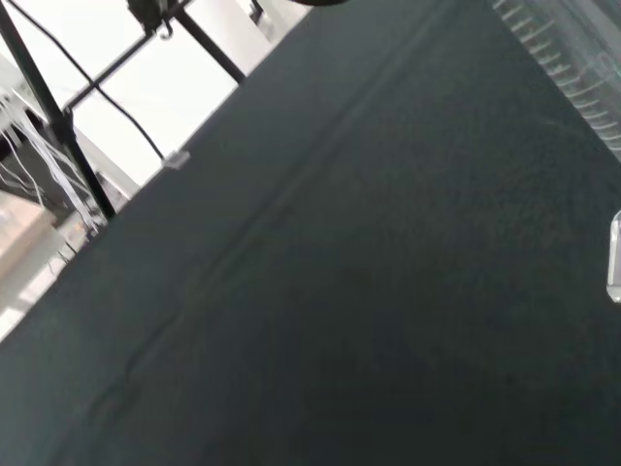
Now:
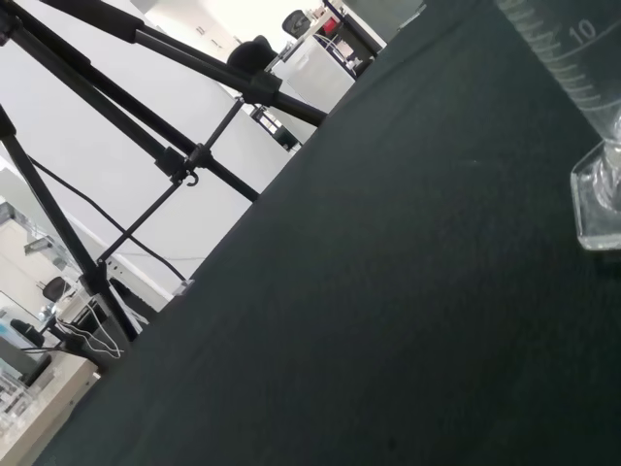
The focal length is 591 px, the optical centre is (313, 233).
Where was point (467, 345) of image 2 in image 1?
[566, 304]
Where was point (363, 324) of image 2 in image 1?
[441, 259]
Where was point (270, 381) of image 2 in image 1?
[336, 289]
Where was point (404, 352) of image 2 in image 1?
[496, 297]
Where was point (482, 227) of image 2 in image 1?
[566, 194]
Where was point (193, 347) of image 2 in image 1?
[216, 231]
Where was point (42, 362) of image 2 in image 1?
out of view
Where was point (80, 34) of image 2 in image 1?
out of view
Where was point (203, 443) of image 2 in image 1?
[267, 333]
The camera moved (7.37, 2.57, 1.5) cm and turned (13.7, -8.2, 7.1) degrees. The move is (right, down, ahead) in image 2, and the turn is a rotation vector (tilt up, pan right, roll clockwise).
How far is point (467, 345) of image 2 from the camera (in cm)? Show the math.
Same point in image 1: (566, 304)
Lens distortion: small
With the camera's turn undone = (566, 304) rotated by (-13.7, 8.2, -7.1) degrees = (709, 423)
Parallax in x = 709 - 467 = 242 px
Pixels from centre = 709 - 313 = 396 px
Depth = (focal length * move right - pixels from centre * move ahead) / parallax = (591 * 7.37 - 396 * 1.5) / 242 = (4355.67 - 594) / 242 = 3761.67 / 242 = 15.5 cm
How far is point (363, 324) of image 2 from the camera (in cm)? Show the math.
Same point in image 1: (441, 259)
Lens distortion: small
With the camera's turn undone = (441, 259) rotated by (-13.7, 8.2, -7.1) degrees = (552, 386)
Parallax in x = 552 - 363 = 189 px
Pixels from centre = 552 - 313 = 239 px
Depth = (focal length * move right - pixels from centre * move ahead) / parallax = (591 * 7.37 - 239 * 1.5) / 189 = (4355.67 - 358.5) / 189 = 3997.17 / 189 = 21.1 cm
